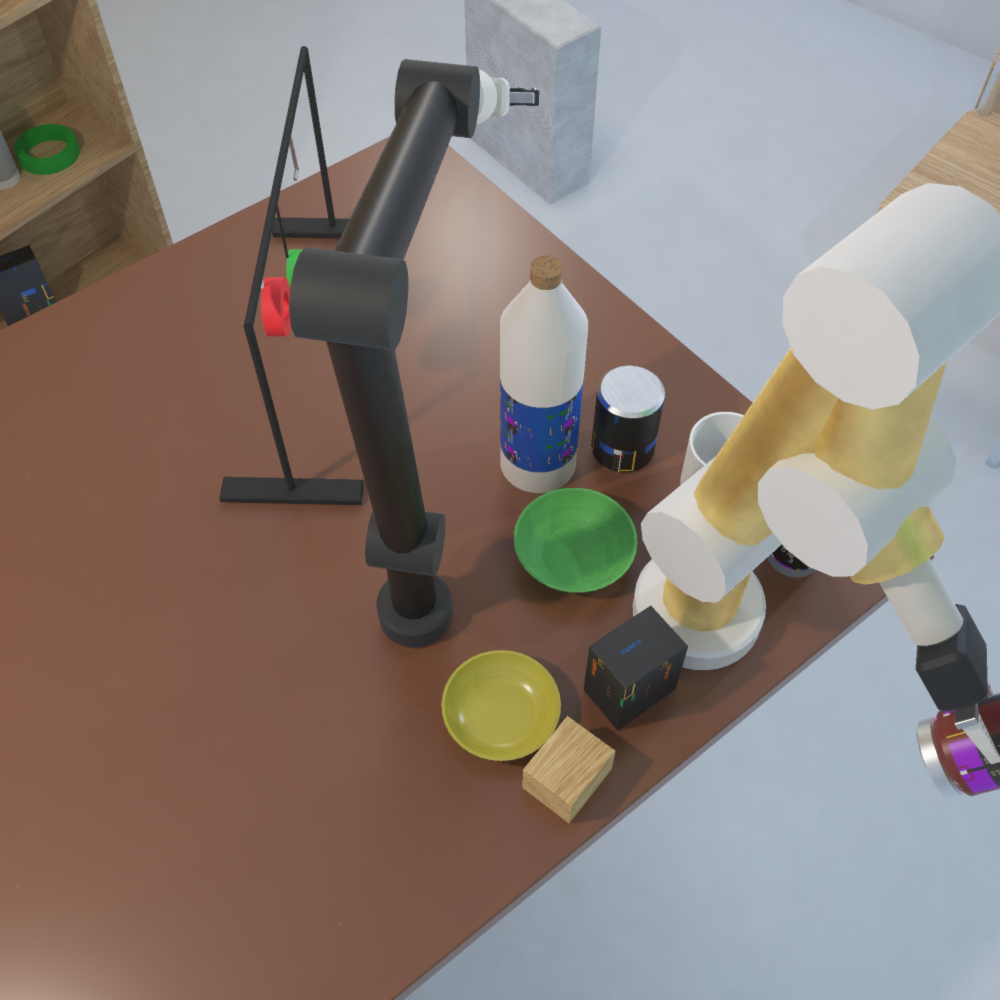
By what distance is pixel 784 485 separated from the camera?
2.888 ft

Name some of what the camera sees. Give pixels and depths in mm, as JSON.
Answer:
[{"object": "box", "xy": [634, 667], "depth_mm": 1082}]

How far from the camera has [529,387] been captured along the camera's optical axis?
116.3cm

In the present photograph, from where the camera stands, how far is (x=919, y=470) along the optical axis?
0.866 m

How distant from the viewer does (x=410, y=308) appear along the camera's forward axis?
1.475m

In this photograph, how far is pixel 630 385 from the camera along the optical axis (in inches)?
49.61

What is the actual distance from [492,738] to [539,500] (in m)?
0.271

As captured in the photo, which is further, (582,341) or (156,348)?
(156,348)

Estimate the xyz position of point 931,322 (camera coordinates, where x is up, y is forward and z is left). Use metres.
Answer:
(0.107, 0.693, -0.259)

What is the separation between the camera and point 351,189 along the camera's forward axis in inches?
63.07

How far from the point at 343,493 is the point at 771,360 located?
1.502 meters

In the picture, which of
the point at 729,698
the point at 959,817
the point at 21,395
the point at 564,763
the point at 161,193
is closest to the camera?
the point at 564,763

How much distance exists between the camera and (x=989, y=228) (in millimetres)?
719

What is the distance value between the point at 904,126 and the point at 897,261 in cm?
257.6

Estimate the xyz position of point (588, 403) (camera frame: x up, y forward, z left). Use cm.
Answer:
(11.6, 138.7, -10.7)

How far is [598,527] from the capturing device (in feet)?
4.189

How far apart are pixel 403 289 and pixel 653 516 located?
0.384 m

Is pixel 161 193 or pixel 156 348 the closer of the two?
pixel 156 348
